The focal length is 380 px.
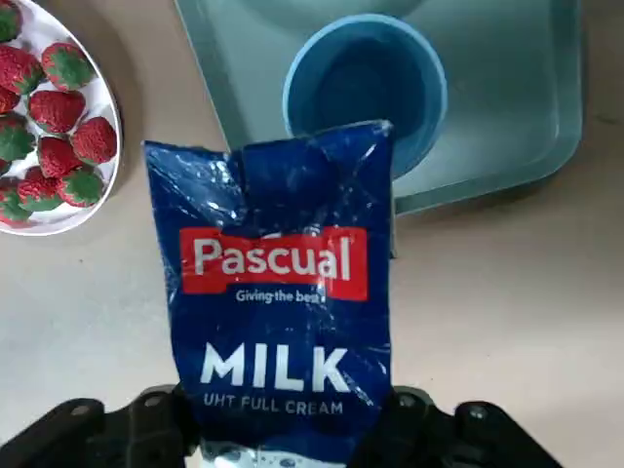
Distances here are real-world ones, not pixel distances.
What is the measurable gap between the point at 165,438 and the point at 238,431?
3.0 cm

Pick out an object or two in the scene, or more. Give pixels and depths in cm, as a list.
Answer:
- blue milk carton [278, 292]: 10.2 cm
- blue cup [365, 93]: 27.2 cm

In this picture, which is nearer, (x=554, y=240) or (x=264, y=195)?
(x=264, y=195)

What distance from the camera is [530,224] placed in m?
0.312

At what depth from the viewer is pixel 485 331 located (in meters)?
0.351

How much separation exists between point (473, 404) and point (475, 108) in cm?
23.6

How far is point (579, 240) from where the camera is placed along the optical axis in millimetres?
315

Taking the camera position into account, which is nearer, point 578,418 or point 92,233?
point 92,233

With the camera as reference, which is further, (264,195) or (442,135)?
(442,135)

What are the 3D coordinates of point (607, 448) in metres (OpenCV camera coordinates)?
(0.307, 0.219, 0.393)

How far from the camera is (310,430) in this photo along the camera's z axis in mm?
105

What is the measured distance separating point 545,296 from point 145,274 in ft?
1.192

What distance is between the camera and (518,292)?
1.100 ft

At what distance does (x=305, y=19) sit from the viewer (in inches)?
10.28

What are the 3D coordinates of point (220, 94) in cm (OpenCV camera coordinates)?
(-7.0, -10.9, 28.3)

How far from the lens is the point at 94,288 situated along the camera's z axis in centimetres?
35.8

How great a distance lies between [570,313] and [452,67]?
24.3 cm

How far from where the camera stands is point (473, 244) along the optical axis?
322mm
